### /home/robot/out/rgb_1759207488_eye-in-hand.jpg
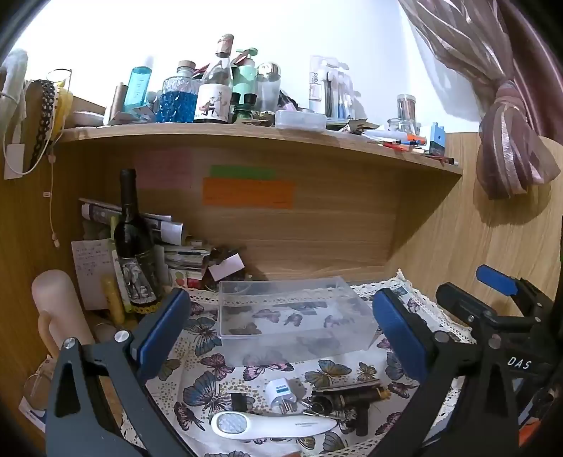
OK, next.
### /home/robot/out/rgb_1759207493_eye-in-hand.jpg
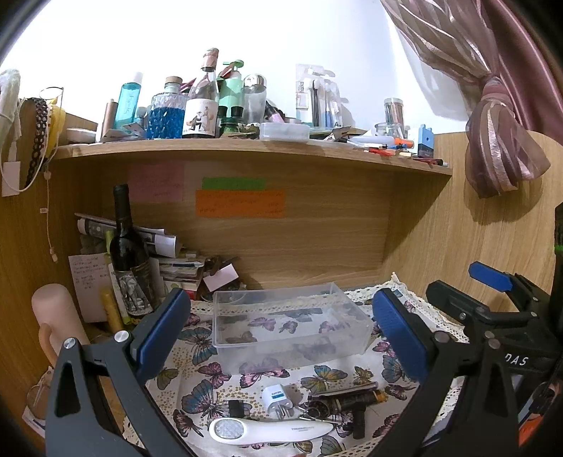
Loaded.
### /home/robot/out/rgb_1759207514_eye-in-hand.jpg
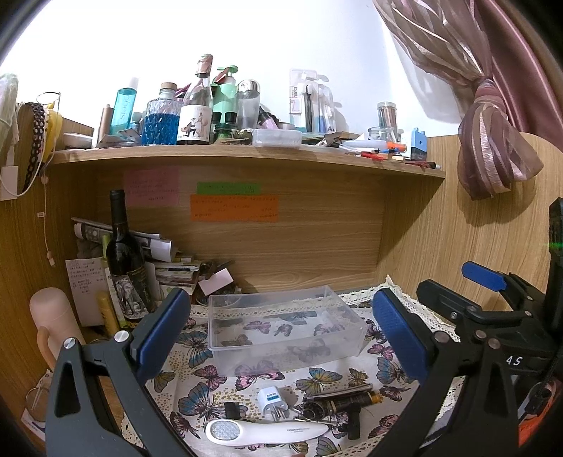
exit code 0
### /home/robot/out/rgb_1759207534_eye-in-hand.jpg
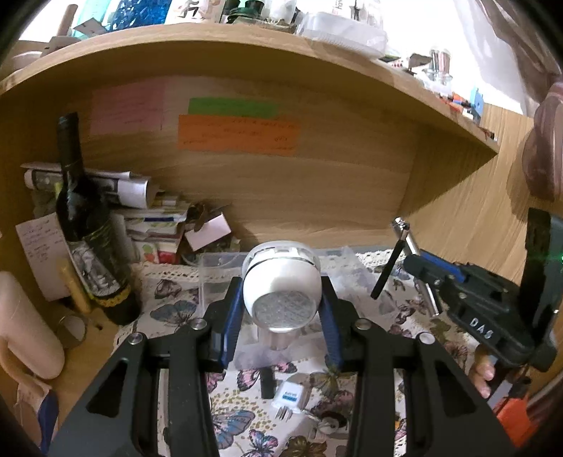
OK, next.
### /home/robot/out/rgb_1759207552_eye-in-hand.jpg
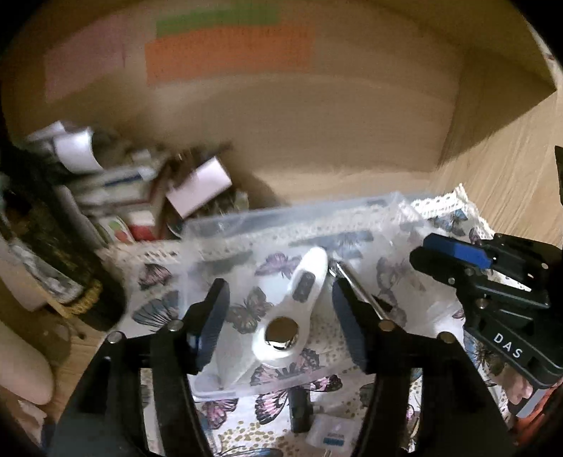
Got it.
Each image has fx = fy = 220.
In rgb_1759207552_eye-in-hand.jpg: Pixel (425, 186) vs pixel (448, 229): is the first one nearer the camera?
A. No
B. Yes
A
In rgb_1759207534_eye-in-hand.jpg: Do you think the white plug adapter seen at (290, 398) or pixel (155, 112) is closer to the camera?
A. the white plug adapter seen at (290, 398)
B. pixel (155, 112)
A
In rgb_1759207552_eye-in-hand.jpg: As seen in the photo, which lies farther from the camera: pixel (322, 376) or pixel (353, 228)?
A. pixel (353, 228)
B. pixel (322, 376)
A
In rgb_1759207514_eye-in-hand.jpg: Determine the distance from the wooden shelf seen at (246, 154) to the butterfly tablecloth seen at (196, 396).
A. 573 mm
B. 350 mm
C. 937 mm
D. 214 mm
B
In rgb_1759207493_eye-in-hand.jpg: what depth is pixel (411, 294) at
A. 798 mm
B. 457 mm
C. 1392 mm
B
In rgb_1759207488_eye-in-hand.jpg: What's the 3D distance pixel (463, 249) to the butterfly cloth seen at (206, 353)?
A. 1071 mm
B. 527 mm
B
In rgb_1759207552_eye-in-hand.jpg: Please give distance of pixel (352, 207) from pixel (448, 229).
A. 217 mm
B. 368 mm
A
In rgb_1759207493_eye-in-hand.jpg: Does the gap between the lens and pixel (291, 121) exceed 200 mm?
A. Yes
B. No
A
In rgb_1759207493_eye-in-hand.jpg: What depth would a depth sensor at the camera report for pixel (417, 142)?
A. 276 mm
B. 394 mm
B
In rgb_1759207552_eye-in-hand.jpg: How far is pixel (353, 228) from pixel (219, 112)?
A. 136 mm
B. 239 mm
B
